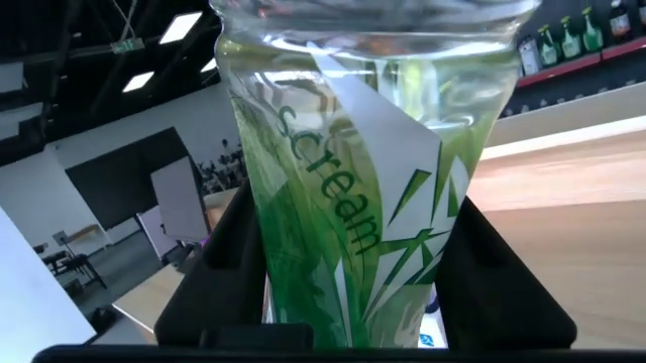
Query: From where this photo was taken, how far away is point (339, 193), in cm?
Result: 7.3cm
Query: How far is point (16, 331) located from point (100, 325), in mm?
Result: 891mm
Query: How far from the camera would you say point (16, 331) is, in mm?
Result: 3052mm
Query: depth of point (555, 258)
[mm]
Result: 489mm
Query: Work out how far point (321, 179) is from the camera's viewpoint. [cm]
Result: 7.2cm
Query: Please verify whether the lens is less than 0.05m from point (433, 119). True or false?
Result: False
